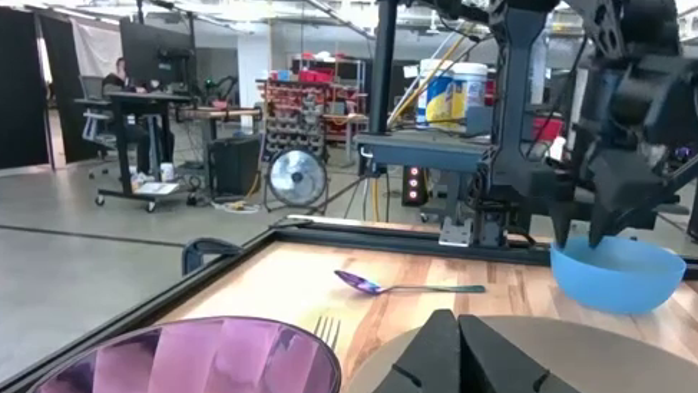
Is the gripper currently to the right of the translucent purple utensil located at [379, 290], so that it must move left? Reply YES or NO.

YES

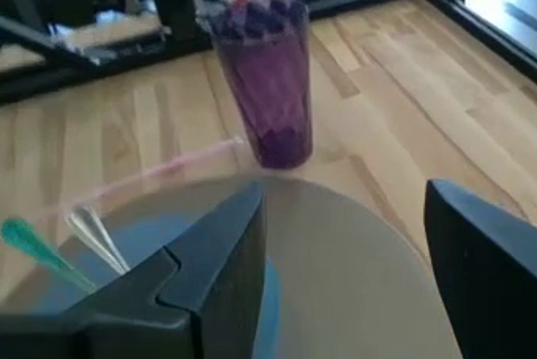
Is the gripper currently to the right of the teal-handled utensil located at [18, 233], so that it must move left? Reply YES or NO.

YES

